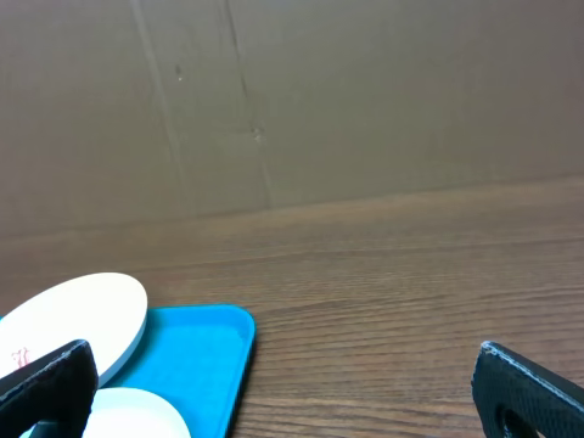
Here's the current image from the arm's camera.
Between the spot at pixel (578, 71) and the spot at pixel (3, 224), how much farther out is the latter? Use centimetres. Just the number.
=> 28.0
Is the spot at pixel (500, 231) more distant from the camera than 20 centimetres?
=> Yes
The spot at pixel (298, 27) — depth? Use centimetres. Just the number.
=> 53.2
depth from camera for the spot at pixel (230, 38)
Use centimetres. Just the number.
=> 55.4
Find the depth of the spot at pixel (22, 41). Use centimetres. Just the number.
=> 60.6
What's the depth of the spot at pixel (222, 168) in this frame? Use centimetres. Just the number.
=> 64.1
